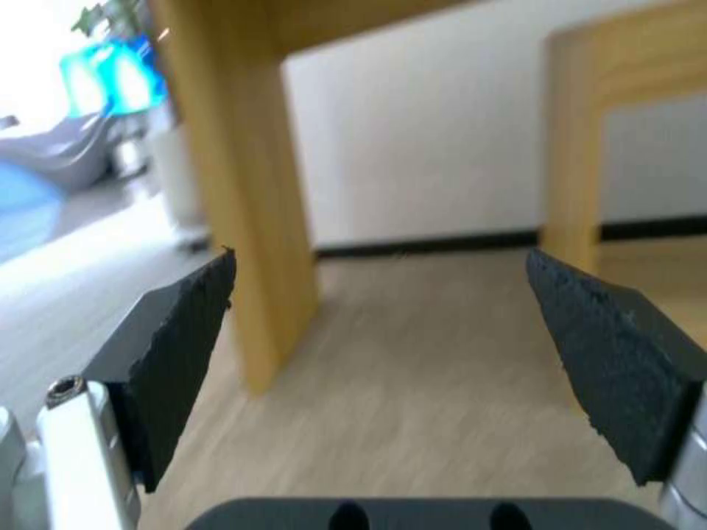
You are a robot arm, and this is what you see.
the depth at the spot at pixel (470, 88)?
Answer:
1120 mm
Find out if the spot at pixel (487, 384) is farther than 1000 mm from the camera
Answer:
nope
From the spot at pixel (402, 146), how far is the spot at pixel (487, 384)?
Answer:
717 mm
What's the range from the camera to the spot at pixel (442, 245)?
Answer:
1286 mm
